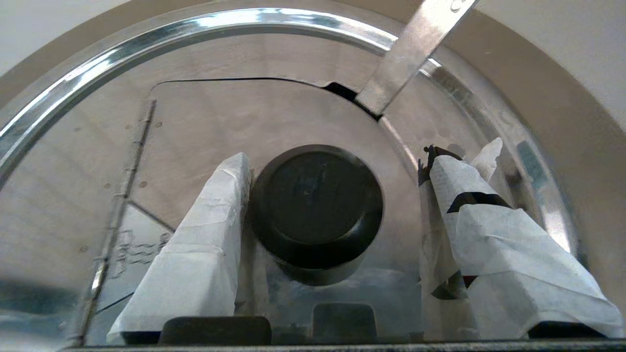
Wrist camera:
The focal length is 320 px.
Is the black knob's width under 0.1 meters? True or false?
true
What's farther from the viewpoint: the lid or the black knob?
the lid
